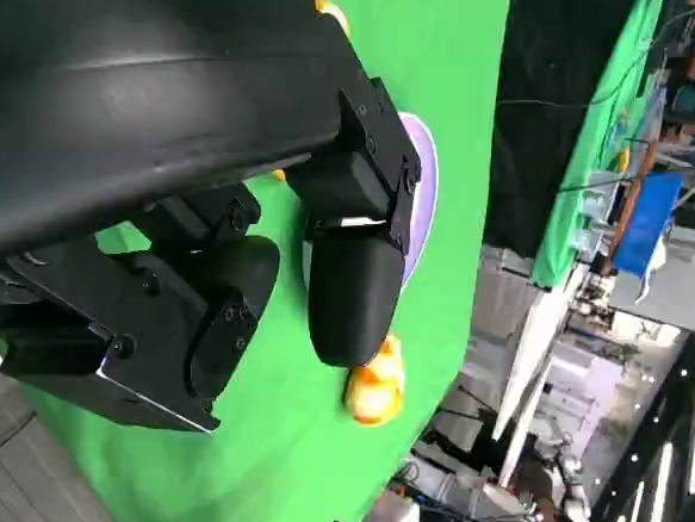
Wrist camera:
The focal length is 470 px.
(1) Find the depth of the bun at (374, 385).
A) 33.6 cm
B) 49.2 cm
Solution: B) 49.2 cm
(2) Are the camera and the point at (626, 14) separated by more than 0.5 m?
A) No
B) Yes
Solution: B) Yes
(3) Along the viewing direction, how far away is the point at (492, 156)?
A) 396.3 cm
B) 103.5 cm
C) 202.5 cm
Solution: B) 103.5 cm
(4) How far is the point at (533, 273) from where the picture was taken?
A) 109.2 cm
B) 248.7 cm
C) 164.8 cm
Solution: A) 109.2 cm
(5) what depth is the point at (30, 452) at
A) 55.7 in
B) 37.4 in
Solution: B) 37.4 in
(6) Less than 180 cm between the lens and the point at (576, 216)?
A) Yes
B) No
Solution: A) Yes
